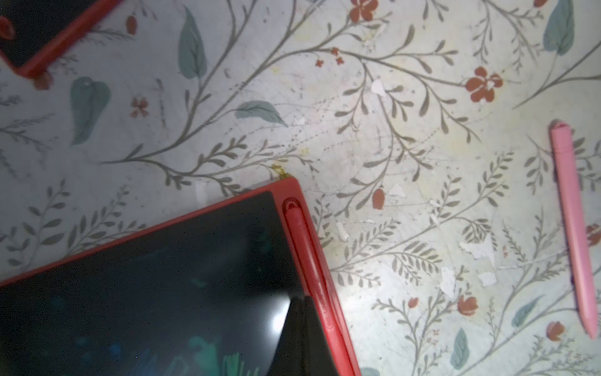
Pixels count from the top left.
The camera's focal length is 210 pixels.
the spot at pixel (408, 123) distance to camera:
11.2 cm.
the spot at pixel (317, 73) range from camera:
10.8 cm.
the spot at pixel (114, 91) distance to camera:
10.5 cm.
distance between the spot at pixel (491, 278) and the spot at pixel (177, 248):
17.4 cm.
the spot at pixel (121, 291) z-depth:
11.0 cm.
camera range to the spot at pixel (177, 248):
10.9 cm.
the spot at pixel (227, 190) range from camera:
11.2 cm.
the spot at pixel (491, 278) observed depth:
12.0 cm.
